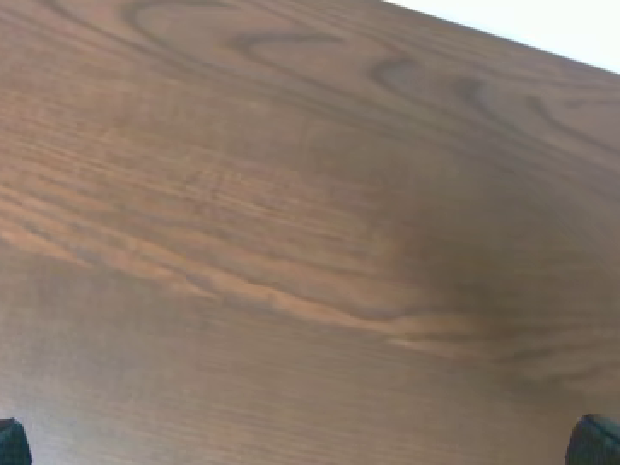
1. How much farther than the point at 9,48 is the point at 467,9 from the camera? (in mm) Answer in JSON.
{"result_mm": 104}
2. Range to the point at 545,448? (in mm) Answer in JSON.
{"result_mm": 449}
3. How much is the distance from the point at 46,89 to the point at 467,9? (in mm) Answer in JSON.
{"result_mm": 418}
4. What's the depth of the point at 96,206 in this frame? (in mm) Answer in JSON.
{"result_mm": 446}
